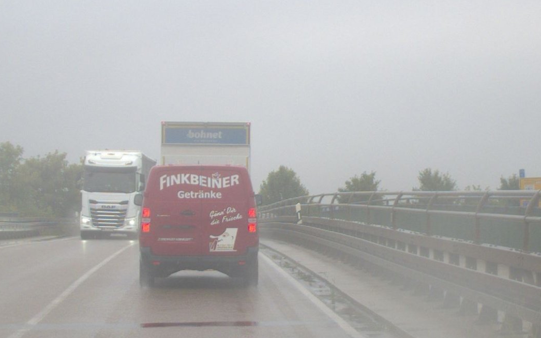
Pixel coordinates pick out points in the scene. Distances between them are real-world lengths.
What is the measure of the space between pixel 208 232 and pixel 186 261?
57 centimetres

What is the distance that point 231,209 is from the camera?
26.3 meters

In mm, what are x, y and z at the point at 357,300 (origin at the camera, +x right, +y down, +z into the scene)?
(1212, 1827, 24787)

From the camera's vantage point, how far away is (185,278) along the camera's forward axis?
26326 mm

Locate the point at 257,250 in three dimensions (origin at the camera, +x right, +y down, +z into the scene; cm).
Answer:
(-20, 122, 2643)

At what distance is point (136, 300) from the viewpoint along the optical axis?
934 inches

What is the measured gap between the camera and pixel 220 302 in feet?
86.7

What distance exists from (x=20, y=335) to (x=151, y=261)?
8118mm

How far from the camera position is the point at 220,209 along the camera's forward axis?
86.4ft

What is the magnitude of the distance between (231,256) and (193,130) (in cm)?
2354

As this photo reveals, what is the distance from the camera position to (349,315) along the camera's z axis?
69.0 feet

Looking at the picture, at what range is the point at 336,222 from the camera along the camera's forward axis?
4236 centimetres

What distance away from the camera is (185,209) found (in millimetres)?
26350

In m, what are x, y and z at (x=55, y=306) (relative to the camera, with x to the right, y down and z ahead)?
(-2.73, 1.74, 22.48)

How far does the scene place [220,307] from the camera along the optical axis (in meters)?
26.4
